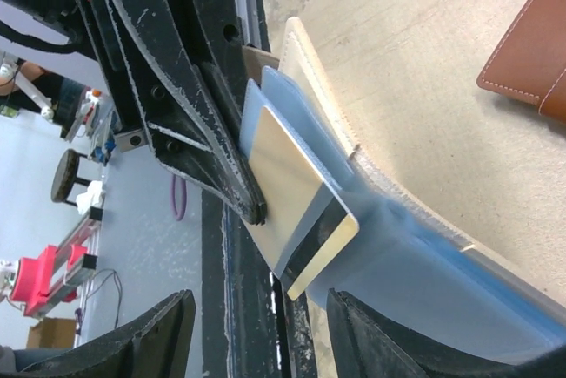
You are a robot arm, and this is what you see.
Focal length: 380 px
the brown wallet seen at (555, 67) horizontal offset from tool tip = 146 millimetres right
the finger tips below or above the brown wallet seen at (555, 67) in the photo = below
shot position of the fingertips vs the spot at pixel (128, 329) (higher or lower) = higher
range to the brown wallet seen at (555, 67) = 185 millimetres
